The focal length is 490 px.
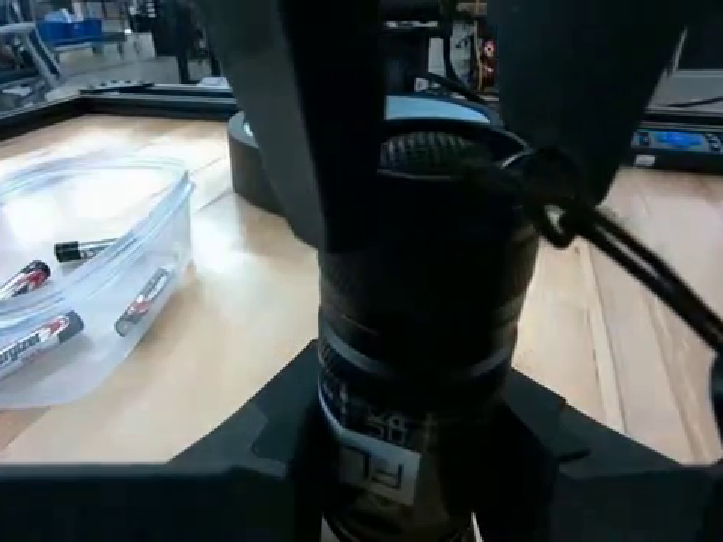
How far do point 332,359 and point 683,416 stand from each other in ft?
0.481

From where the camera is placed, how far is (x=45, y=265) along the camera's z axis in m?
0.243

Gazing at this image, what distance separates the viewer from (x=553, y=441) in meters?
0.063

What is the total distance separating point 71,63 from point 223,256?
380.7 cm

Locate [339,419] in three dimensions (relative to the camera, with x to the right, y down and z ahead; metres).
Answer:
(-0.003, 0.022, 0.073)

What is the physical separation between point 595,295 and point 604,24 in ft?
0.598

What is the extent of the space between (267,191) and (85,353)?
0.483 feet

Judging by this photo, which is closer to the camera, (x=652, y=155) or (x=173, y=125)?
(x=652, y=155)

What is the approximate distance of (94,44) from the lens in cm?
336.2

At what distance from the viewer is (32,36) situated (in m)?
2.676

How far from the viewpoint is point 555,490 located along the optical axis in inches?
2.24

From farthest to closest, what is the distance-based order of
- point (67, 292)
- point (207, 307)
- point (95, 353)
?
point (207, 307), point (95, 353), point (67, 292)

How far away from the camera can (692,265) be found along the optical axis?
0.245 metres

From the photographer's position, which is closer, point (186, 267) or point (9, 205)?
point (186, 267)

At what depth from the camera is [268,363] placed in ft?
0.606

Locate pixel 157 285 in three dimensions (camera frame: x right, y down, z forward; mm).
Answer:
(-91, 6, 214)

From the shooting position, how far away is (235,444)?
6.1 centimetres

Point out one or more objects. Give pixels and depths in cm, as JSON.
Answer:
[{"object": "black flashlight", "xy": [420, 303], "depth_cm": 6.1}]
